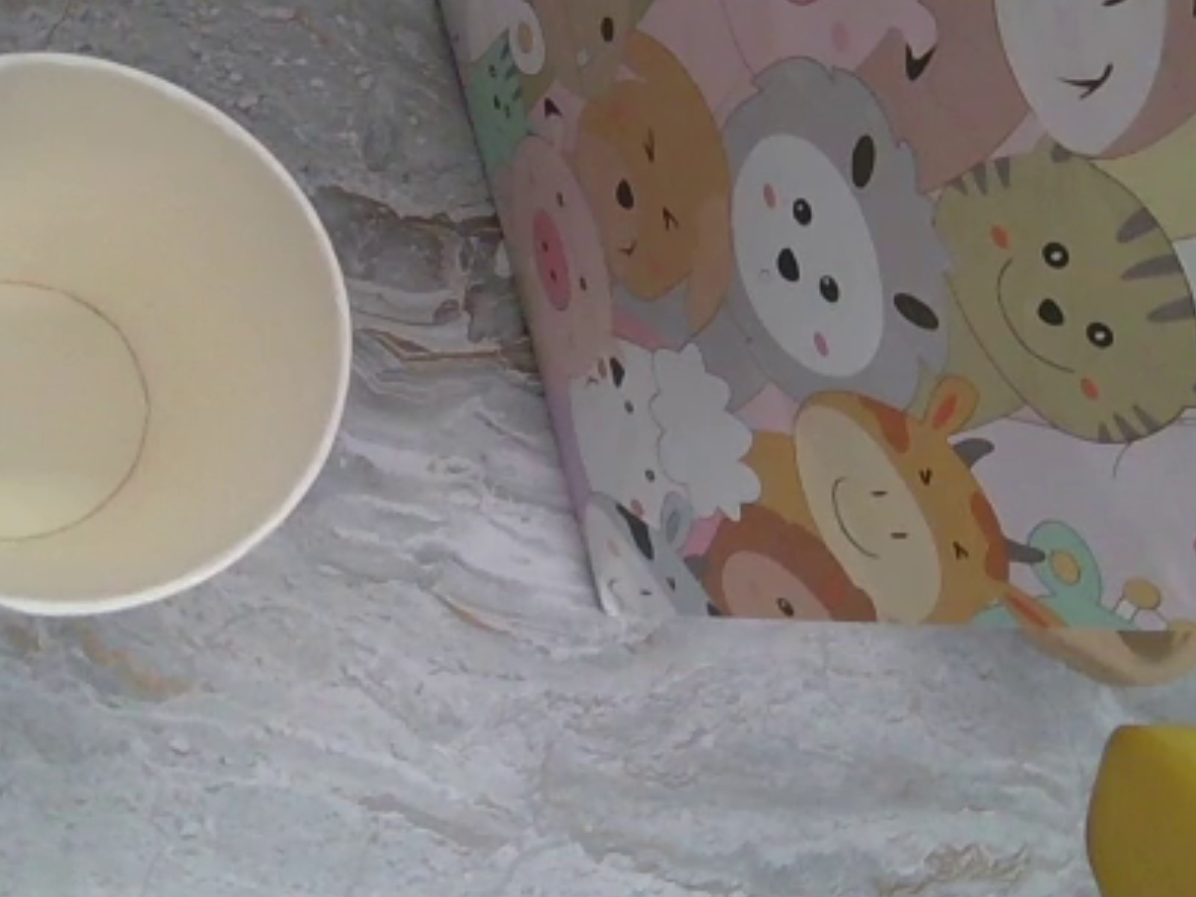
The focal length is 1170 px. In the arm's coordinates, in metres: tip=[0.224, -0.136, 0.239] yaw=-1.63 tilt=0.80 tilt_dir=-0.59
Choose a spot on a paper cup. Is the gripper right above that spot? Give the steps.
Paper cup: at (54, 303)
Going straight down, the gripper lands at: (80, 679)
Gap right in the picture ≈ -0.017 m
Gap up in the picture ≈ 0.089 m
Picture right, in the arm's axes = (cos(yaw), sin(yaw)) = (cos(-1.63), sin(-1.63)) = (-0.059, -0.998)
Picture up, in the arm's axes = (-sin(yaw), cos(yaw)) = (0.998, -0.059)
Move = gap right × picture right + gap up × picture up = -0.017 × (-0.059, -0.998) + 0.089 × (0.998, -0.059) = (0.090, 0.012) m
New position = tip + move = (0.224, -0.136) + (0.090, 0.012) = (0.314, -0.124) m
Distance to move = √(0.090² + 0.012²) = 0.091 m
Lined up (within 0.02 m)? 0.091 ≥ 0.02, so no
